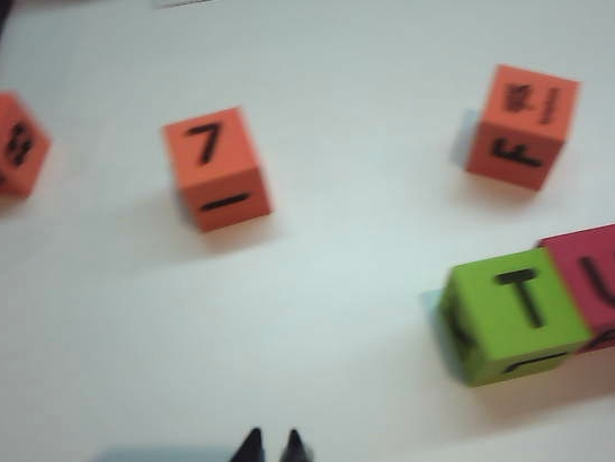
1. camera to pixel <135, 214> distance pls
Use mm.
351 mm
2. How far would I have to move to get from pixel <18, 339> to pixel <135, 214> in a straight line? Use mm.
103 mm
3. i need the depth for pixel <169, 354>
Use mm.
296 mm
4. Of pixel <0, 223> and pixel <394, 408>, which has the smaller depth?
pixel <394, 408>
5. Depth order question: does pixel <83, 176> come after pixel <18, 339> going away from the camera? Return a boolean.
true
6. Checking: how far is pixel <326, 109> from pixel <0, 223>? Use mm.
240 mm
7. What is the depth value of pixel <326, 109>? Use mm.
388 mm
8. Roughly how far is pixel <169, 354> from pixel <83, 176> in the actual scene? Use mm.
155 mm
